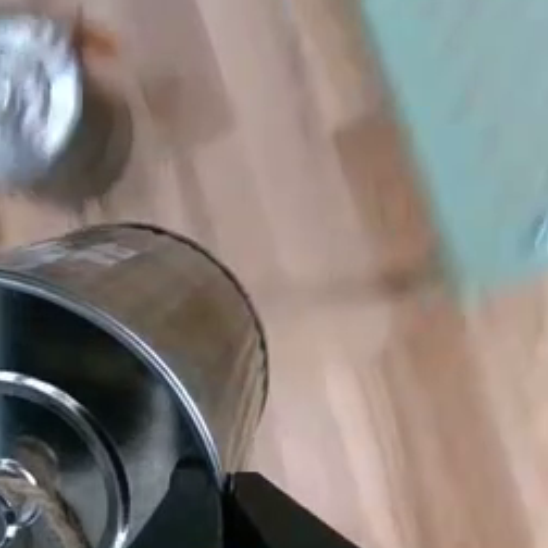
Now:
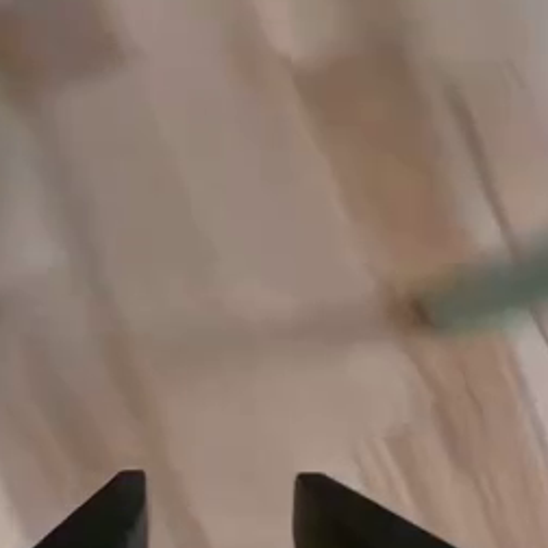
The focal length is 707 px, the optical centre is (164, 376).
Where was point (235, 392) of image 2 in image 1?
[285, 332]
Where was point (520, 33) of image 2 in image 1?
[483, 113]
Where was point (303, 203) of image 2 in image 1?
[333, 221]
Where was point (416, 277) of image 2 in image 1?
[400, 268]
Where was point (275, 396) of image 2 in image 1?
[308, 335]
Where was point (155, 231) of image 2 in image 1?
[244, 236]
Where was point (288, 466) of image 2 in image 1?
[313, 376]
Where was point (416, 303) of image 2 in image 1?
[399, 284]
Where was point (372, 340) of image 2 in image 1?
[370, 305]
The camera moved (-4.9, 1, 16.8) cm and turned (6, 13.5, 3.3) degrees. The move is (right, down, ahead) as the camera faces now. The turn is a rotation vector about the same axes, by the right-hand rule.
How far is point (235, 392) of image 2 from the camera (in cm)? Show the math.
In image 1: (285, 332)
Lens distortion: small
With the camera's turn undone = (285, 332) rotated by (-6, -13.5, -3.3) degrees = (117, 404)
Disparity in x = 117 - 235 = -118 px
Pixels from centre = 117 - 164 = -47 px
Depth = (focal length * move right - pixels from centre * move ahead) / disparity = (707 * (-4.9) - (-47) * 16.8) / (-118) = (-3464.3 - (-789.6)) / (-118) = -2674.7 / (-118) = 22.7 cm
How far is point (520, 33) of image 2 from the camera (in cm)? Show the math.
In image 1: (483, 113)
Lens distortion: small
With the camera's turn undone = (483, 113) rotated by (-6, -13.5, -3.3) degrees = (280, 198)
Disparity in x = 280 - 520 = -240 px
Pixels from centre = 280 - 164 = 116 px
Depth = (focal length * move right - pixels from centre * move ahead) / disparity = (707 * (-4.9) - 116 * 16.8) / (-240) = (-3464.3 - 1948.8) / (-240) = -5413.1 / (-240) = 22.6 cm
